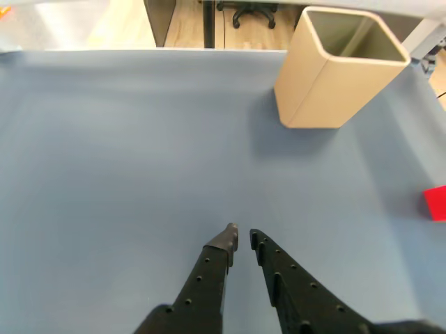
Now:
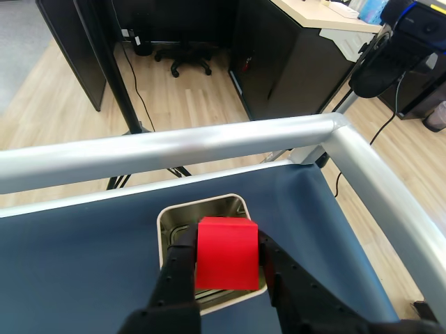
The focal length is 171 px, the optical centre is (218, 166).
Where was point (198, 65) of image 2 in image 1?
[262, 15]
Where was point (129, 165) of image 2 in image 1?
out of view
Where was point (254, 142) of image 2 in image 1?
out of view
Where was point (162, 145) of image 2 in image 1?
out of view
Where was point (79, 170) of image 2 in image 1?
out of view
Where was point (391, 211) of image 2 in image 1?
out of view
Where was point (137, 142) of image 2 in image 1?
out of view
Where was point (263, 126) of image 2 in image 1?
out of view
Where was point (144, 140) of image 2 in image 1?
out of view
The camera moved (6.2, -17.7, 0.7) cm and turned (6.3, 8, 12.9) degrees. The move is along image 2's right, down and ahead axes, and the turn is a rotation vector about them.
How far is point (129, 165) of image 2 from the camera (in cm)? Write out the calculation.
Same point in image 1: out of view, so can't triangulate
Depth ≈ 18.3 cm
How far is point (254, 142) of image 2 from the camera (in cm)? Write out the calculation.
Same point in image 1: out of view, so can't triangulate
Depth ≈ 19.4 cm
